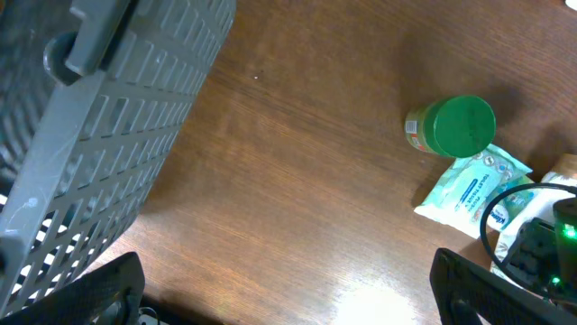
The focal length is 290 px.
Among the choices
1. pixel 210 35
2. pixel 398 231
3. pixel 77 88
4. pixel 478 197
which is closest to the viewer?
pixel 77 88

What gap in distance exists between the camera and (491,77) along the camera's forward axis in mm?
379

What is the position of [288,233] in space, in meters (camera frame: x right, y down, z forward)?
(-0.003, 0.097, 0.407)

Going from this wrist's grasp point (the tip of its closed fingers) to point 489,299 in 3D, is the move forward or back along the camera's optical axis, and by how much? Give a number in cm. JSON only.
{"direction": "back", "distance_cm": 2.6}

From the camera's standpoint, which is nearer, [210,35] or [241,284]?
[210,35]

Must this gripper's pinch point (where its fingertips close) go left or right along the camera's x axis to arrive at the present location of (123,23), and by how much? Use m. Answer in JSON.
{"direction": "left", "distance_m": 0.081}

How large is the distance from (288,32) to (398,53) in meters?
0.146

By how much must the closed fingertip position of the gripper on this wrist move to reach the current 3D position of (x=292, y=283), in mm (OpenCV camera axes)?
(5, 137, 321)

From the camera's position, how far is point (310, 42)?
375mm

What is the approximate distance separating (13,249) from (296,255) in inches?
12.19

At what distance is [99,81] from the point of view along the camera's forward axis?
0.469 feet

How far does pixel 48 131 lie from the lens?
146 millimetres

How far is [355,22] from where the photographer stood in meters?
0.372

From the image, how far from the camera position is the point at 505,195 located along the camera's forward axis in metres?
0.365

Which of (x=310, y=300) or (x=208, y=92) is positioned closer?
(x=208, y=92)

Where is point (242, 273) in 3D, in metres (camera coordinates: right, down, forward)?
(-0.068, 0.157, 0.415)

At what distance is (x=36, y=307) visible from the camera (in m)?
0.061

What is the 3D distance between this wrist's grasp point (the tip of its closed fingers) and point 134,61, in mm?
150

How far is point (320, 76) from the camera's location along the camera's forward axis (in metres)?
0.380

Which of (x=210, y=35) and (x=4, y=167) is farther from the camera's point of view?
(x=4, y=167)

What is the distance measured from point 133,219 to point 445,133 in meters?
0.393

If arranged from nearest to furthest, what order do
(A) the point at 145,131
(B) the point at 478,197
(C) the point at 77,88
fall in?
1. (C) the point at 77,88
2. (A) the point at 145,131
3. (B) the point at 478,197

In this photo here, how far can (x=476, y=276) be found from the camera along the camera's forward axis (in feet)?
0.247

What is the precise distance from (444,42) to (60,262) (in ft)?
1.522

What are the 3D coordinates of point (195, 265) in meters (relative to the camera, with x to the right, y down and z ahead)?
(-0.134, 0.145, 0.414)

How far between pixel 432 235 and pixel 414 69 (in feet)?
0.741

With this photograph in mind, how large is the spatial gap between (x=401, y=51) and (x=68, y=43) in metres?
0.358
